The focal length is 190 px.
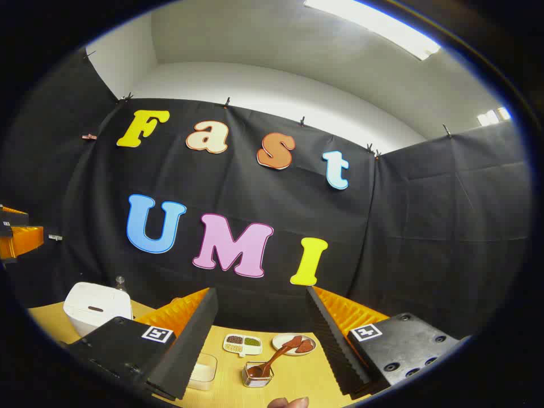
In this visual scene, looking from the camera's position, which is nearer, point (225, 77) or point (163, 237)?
point (163, 237)

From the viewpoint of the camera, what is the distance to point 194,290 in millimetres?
762

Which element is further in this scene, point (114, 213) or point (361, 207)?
point (361, 207)

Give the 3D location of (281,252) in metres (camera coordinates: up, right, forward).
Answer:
(-0.281, 0.053, 0.900)

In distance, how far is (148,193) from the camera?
0.806 m

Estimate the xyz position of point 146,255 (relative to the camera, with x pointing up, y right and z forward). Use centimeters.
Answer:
(-30.2, -64.4, 73.6)

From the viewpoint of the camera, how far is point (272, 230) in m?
0.911

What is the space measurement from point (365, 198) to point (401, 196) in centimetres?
26.6

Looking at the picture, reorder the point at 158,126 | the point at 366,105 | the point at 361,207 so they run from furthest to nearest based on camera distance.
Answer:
the point at 366,105 → the point at 361,207 → the point at 158,126

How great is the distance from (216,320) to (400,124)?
324.7 centimetres

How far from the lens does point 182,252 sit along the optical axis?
79.0 cm

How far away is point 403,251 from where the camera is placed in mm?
776

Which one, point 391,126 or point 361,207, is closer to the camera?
point 361,207

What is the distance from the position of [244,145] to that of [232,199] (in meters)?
0.370

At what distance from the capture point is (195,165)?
892 mm

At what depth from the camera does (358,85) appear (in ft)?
5.587

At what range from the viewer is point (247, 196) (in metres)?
0.918

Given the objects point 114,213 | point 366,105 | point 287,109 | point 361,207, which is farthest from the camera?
point 366,105

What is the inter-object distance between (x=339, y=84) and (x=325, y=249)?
2349mm

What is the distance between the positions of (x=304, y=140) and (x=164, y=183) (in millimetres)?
908

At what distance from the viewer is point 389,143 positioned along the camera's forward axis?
66.14 inches

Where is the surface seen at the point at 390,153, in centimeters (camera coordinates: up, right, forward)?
(44.6, 92.1, 113.0)

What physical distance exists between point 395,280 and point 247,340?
811 millimetres
